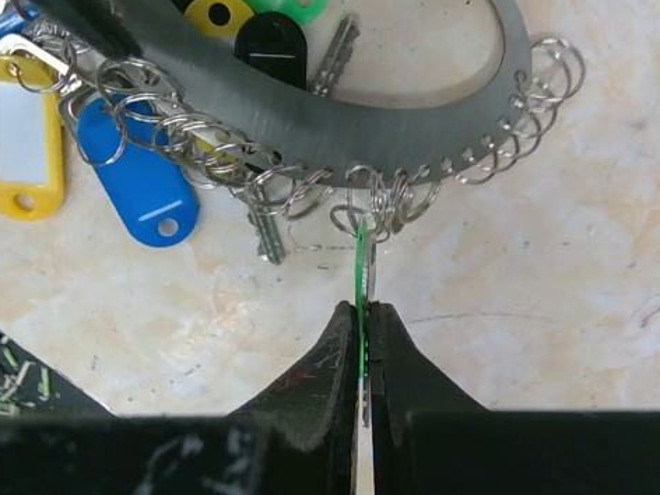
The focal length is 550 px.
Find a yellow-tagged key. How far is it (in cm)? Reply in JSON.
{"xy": [16, 120], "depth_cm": 15.8}
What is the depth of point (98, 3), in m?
0.076
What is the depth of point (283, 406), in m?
0.078
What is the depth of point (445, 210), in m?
0.199
